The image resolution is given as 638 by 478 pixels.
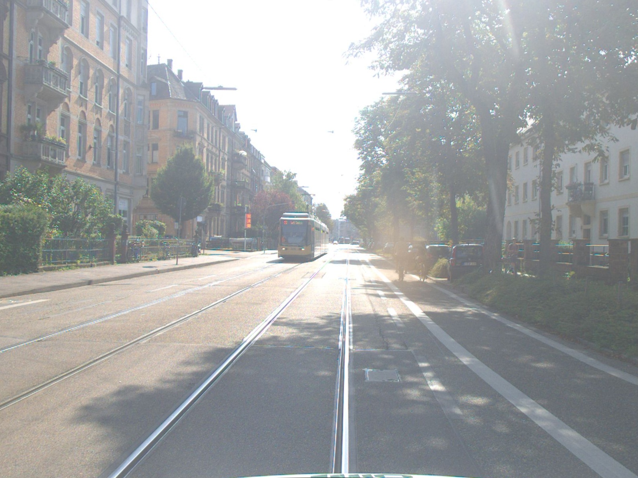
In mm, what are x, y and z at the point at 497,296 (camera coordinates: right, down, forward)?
(4655, 1420, 16720)

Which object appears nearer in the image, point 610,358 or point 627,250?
point 610,358

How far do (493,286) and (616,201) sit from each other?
847 inches

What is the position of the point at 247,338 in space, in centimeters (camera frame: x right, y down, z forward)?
(-112, 149, 1016)

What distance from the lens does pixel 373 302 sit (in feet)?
53.8

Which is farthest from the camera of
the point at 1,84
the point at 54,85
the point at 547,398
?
the point at 54,85

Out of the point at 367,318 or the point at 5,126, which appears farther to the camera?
the point at 5,126

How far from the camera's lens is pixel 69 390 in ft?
21.4

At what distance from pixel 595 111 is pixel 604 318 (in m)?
11.6

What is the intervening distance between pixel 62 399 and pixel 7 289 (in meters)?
12.8

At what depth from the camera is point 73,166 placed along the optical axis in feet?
131

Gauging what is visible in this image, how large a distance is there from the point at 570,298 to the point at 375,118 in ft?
160

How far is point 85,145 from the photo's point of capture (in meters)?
42.0

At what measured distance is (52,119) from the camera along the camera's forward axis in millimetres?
36841

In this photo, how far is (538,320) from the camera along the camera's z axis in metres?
12.8

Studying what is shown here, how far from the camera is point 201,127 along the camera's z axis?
73536mm

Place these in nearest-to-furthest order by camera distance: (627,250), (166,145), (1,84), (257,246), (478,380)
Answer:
(478,380), (627,250), (1,84), (166,145), (257,246)

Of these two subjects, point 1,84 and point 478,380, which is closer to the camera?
point 478,380

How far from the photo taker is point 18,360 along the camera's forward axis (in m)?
8.15

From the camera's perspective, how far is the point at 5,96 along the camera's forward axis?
106 ft

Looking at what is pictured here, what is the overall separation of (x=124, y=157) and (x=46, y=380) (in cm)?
4393

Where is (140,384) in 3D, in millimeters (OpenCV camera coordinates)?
(-1883, 1463, 6825)

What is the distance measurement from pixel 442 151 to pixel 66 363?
23.6m
